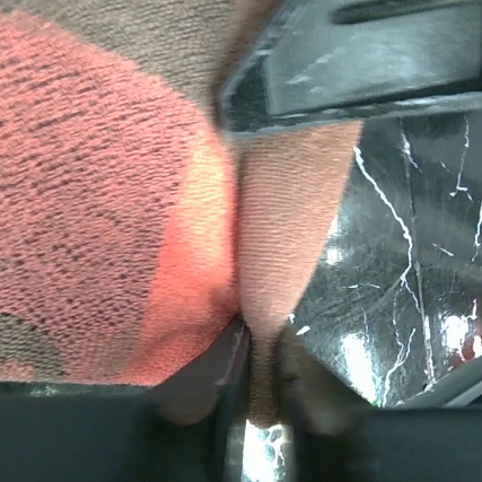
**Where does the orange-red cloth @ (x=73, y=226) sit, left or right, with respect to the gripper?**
left

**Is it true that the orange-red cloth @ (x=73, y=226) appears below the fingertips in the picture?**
no

